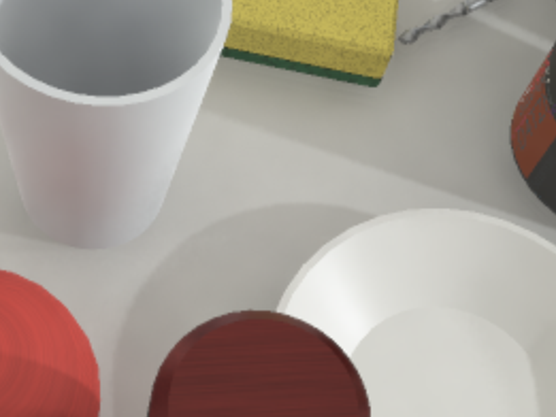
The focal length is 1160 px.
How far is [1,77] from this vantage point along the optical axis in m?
0.332

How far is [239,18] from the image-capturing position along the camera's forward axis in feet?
1.509

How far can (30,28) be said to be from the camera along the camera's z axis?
1.275 ft

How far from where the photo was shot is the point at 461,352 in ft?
1.407

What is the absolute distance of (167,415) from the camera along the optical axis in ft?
0.868
